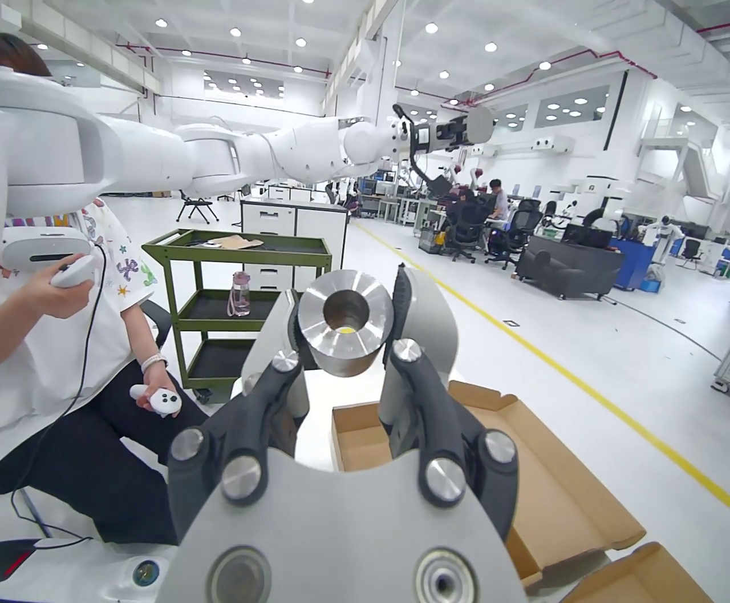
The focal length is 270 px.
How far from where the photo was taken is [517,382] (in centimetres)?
161.0

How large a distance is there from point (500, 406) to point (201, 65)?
833.6 cm

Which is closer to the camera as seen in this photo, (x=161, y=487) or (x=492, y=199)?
(x=161, y=487)

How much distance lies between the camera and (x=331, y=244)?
1942mm

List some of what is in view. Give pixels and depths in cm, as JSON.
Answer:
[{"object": "metal cylinder", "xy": [341, 354], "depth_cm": 10.1}, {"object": "cardboard box", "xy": [546, 474], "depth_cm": 48.8}]

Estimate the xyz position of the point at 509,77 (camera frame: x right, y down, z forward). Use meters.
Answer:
(3.268, -4.523, 5.517)

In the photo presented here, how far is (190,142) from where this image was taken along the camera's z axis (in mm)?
429

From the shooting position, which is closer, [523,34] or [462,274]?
[462,274]

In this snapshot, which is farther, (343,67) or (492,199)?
(343,67)

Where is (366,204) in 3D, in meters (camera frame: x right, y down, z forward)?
(0.227, -2.002, 6.413)

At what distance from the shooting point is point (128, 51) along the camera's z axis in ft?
17.189

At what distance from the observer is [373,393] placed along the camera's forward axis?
66.5 cm

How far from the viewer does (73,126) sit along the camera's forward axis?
0.252 m

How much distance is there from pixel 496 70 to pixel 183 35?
20.265ft

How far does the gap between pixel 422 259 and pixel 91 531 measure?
156.29 inches

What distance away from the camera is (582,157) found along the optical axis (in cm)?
488.5

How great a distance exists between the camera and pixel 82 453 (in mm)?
521

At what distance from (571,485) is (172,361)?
1827mm
